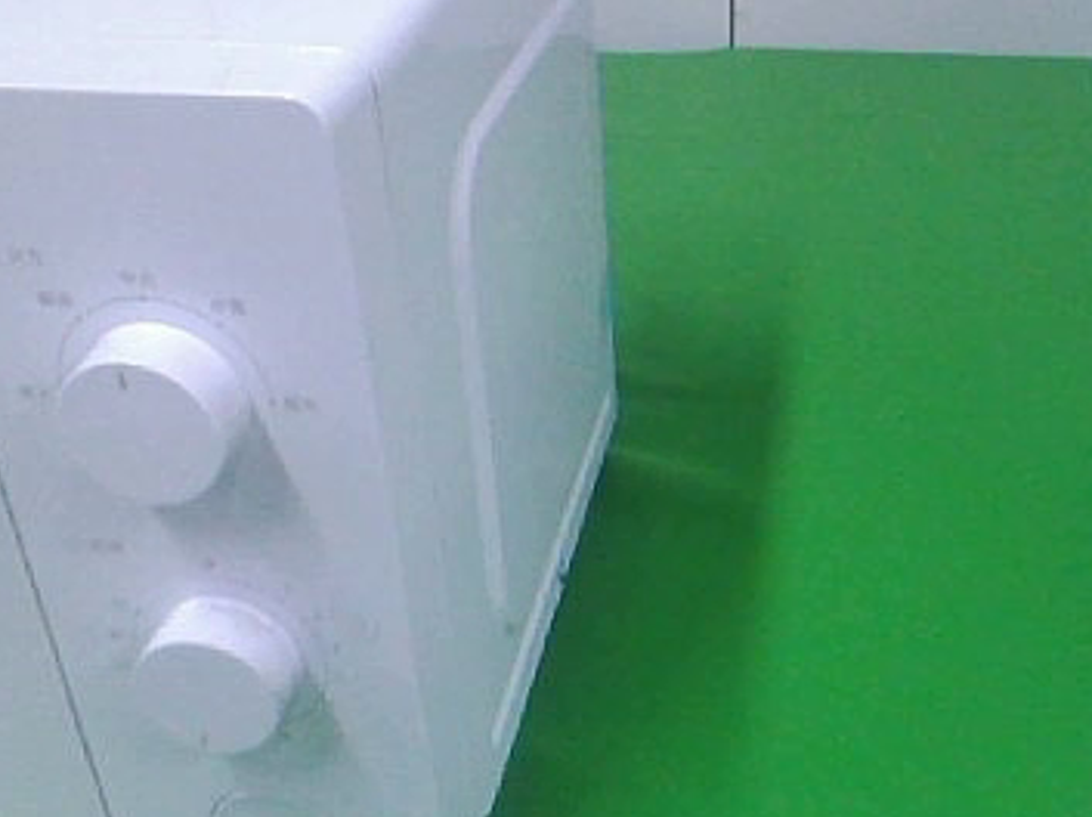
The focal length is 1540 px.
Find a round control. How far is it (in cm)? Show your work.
Pixel: (153, 413)
Edges: (99, 477), (210, 344)
Apparent size = sqrt((210 - 99)**2 + (477 - 344)**2) = 173 px
True size ~ 3.8 cm
Depth = focal length * true size / apparent size = 1540 * 3.8 / 173 = 33.8 cm
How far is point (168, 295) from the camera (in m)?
0.322
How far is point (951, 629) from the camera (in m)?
0.545
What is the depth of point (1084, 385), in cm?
68.2
